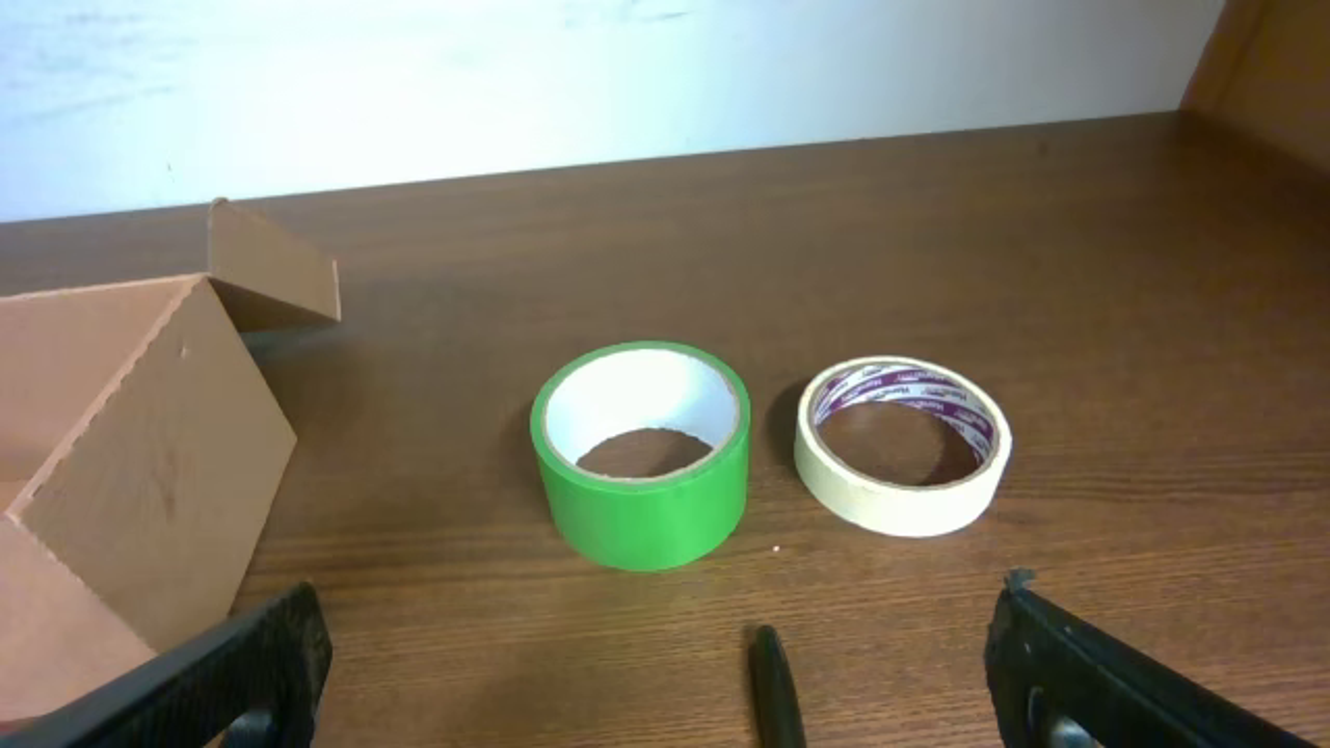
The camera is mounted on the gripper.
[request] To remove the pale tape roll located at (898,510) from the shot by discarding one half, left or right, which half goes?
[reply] right
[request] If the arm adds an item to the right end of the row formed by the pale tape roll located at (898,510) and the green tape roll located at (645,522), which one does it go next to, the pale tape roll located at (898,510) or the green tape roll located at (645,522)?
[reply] the pale tape roll
